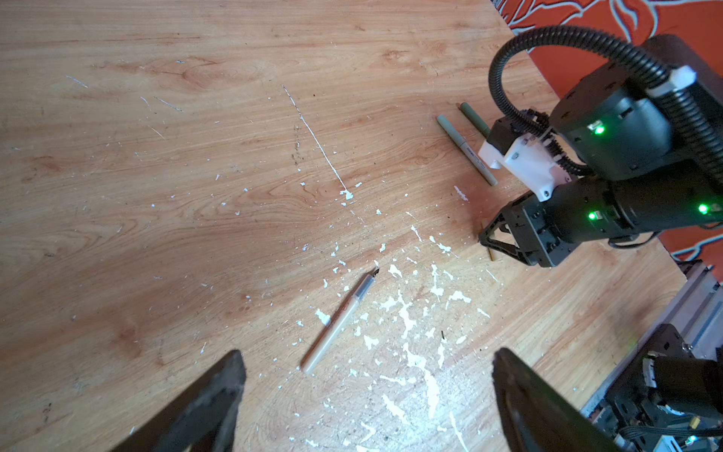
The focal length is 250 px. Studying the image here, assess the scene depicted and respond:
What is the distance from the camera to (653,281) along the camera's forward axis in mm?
439

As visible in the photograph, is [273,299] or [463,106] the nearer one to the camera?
[273,299]

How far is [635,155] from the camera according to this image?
0.561ft

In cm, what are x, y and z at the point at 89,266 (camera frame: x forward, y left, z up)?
(22.8, 25.1, -4.1)

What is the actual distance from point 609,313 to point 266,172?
53.0cm

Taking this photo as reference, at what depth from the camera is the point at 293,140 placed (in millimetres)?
332

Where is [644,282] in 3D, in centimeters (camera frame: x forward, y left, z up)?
(43.1, -47.1, -10.4)

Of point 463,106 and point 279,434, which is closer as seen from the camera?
point 279,434

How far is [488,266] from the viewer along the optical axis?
35.1 cm

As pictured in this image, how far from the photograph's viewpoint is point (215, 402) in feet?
0.267

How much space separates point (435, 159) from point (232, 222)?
29.1 cm

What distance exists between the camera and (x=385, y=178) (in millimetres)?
353

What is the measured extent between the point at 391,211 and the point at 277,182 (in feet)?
0.486

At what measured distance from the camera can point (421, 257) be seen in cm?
32.6

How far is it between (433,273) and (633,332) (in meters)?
0.339

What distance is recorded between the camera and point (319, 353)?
250 mm

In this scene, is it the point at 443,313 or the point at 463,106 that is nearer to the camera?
the point at 443,313
